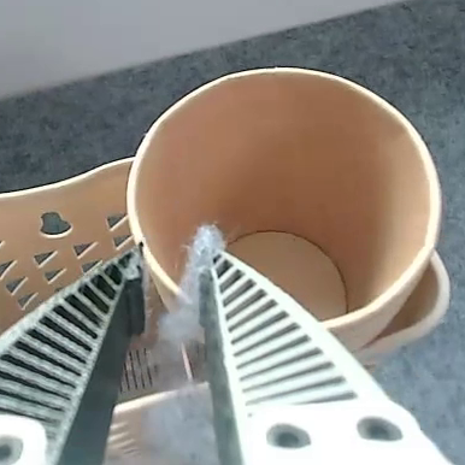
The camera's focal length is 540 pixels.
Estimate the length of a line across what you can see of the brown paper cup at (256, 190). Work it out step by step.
Real span: about 7.8 cm
Opposite edges: (135, 161), (436, 234)
Span in pixels = sqrt((436 - 135)^2 + (234 - 161)^2) = 310 px
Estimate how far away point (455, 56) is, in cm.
41.1
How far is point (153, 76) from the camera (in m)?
0.424
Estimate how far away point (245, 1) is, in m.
0.413
